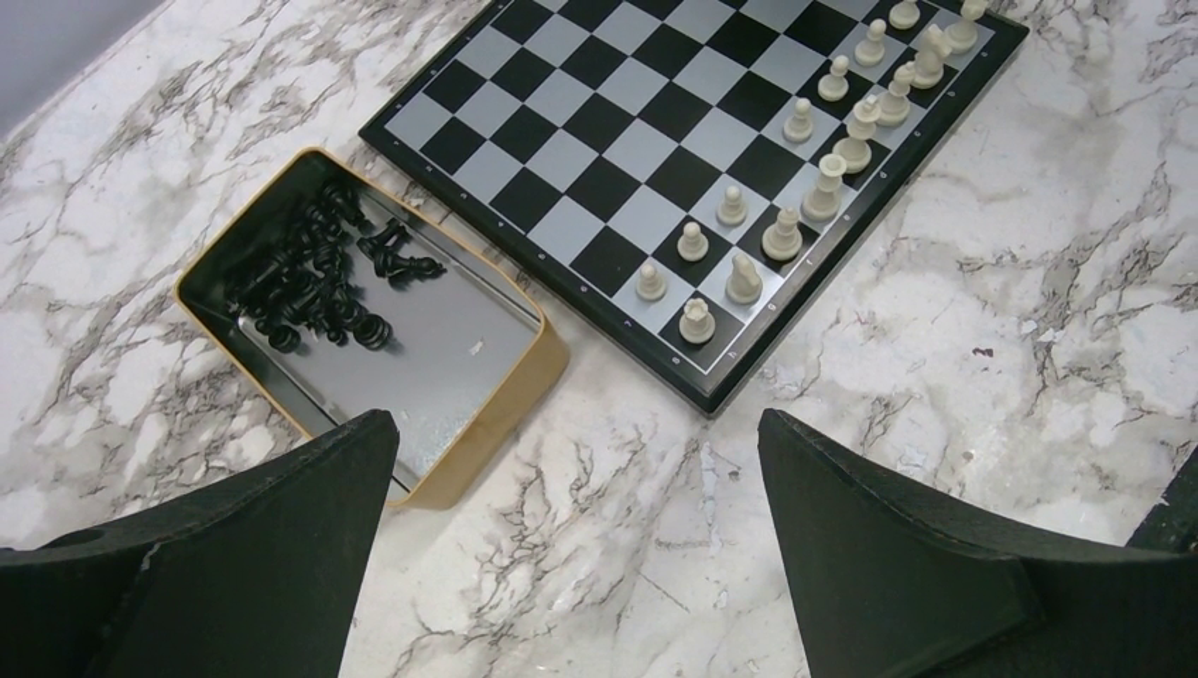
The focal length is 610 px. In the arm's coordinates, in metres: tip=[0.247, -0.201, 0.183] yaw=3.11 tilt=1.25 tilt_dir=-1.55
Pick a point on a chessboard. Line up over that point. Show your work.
Chessboard: at (579, 126)
Going straight down, the gripper lands at: (643, 505)
Error right in the picture ≈ -0.028 m
Error up in the picture ≈ 0.214 m
Picture right, in the arm's axes = (cos(yaw), sin(yaw)) = (cos(3.11), sin(3.11)) = (-1.000, 0.032)
Picture up, in the arm's axes = (-sin(yaw), cos(yaw)) = (-0.032, -1.000)
Move = error right × picture right + error up × picture up = -0.028 × (-1.000, 0.032) + 0.214 × (-0.032, -1.000) = (0.021, -0.215) m
New position = tip + move = (0.247, -0.201) + (0.021, -0.215) = (0.268, -0.416) m
Length of the move = √(0.021² + (-0.215)²) = 0.216 m
Already lined up (within 0.02 m)? 0.216 ≥ 0.02, so no
